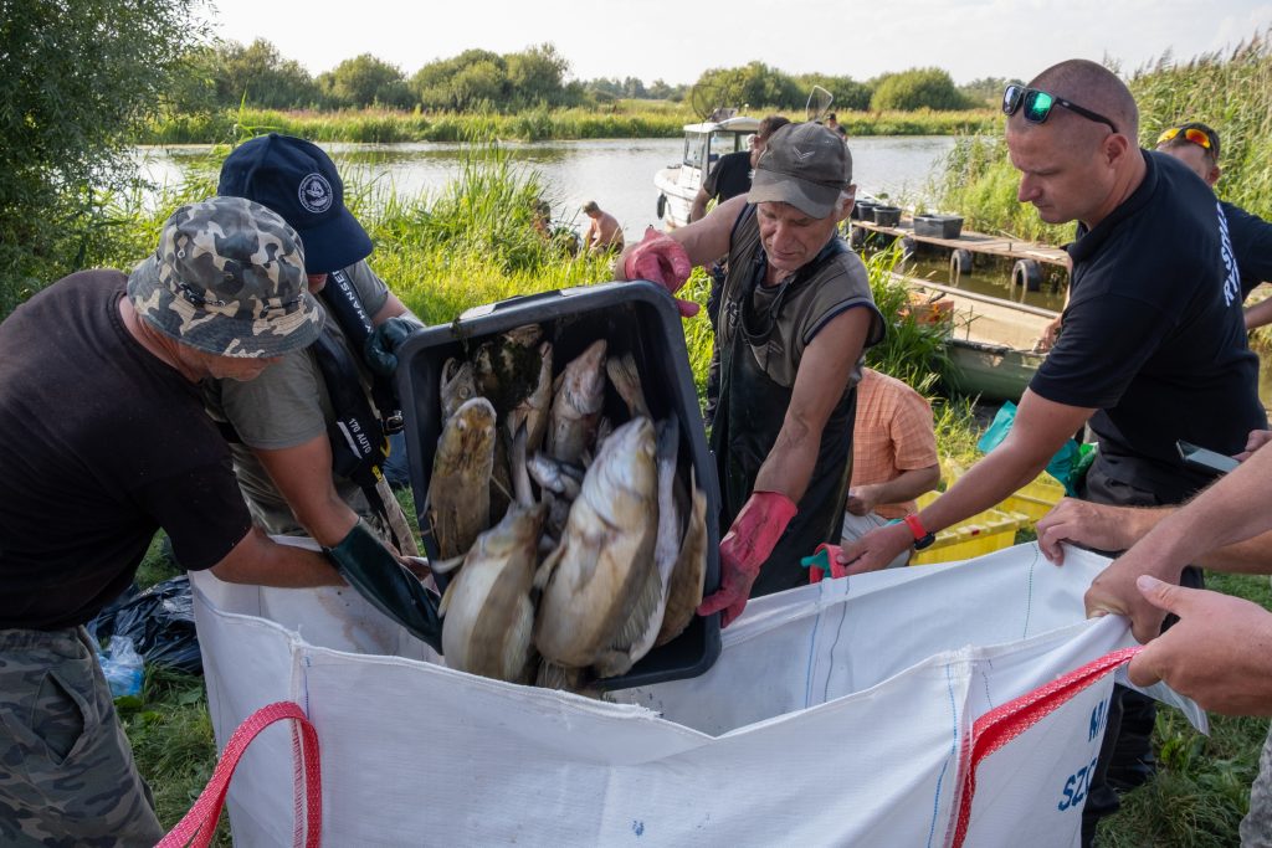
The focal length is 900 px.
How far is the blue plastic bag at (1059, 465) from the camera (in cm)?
272.3
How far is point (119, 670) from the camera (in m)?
2.887
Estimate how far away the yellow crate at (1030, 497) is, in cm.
403.5
